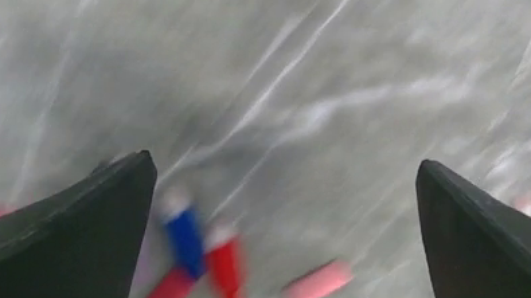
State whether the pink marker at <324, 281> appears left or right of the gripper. Right.
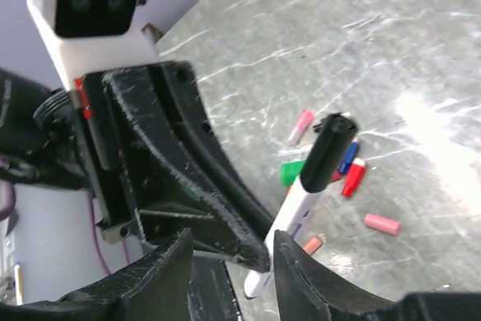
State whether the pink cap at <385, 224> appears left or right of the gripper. Right.
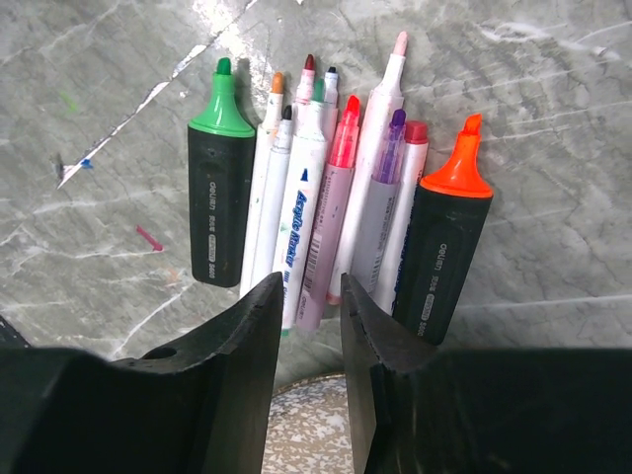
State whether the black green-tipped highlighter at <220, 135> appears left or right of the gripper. Left.
